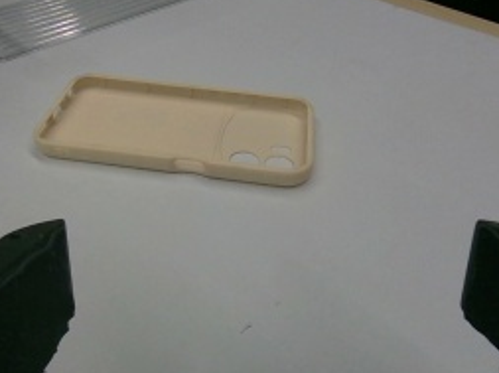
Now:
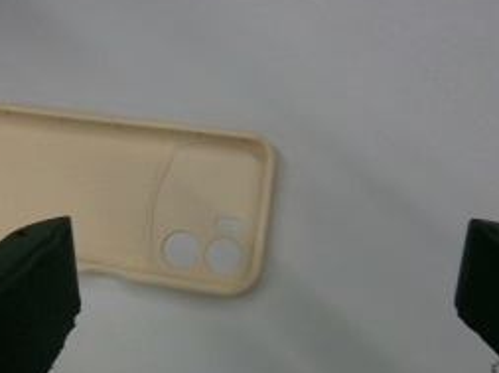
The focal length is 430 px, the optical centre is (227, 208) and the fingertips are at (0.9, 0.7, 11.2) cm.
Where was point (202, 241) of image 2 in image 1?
[261, 157]
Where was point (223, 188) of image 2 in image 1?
[276, 130]
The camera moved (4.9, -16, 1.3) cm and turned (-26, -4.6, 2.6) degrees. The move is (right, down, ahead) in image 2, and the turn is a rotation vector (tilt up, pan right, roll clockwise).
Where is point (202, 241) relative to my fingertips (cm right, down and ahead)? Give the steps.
Same point in image 1: (261, 157)
Lens distortion: small
With the camera's turn undone = (261, 157) rotated by (26, 4.6, -2.6) degrees = (298, -74)
Disparity in y = -74 − 241 = -315 px
Pixels from centre = -74 − 208 = -282 px
Depth = (focal length × move down − pixels from centre × move ahead) ÷ disparity = (430 × (-16) − (-282) × 1.3) ÷ (-315) = (-6880 − (-366.6)) ÷ (-315) = -6513.4 ÷ (-315) = 20.7 cm
Right of the camera = (x − centre x) × depth ÷ focal length = (202 − 227) × 20.7 ÷ 430 = -1.2 cm
Down from the camera = (y − centre y) × depth ÷ focal length = (241 − 208) × 20.7 ÷ 430 = 1.6 cm
Offset = (right, down, depth) − fingertips = (-1.2, 1.6, 20.7) − (0.9, 0.7, 11.2) = (-2.1, 0.9, 9.5) cm
Between the fingers? no
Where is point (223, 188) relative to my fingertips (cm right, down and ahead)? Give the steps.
Same point in image 1: (276, 130)
Lens distortion: small
With the camera's turn undone = (276, 130) rotated by (26, 4.6, -2.6) degrees = (317, -115)
Disparity in y = -115 − 188 = -303 px
Pixels from centre = -115 − 208 = -323 px
Depth = (focal length × move down − pixels from centre × move ahead) ÷ disparity = (430 × (-16) − (-323) × 1.3) ÷ (-303) = (-6880 − (-419.9)) ÷ (-303) = -6460.1 ÷ (-303) = 21.3 cm
Right of the camera = (x − centre x) × depth ÷ focal length = (223 − 227) × 21.3 ÷ 430 = -0.2 cm
Down from the camera = (y − centre y) × depth ÷ focal length = (188 − 208) × 21.3 ÷ 430 = -1.0 cm
Offset = (right, down, depth) − fingertips = (-0.2, -1.0, 21.3) − (0.9, 0.7, 11.2) = (-1.1, -1.7, 10.1) cm
Between the fingers? no
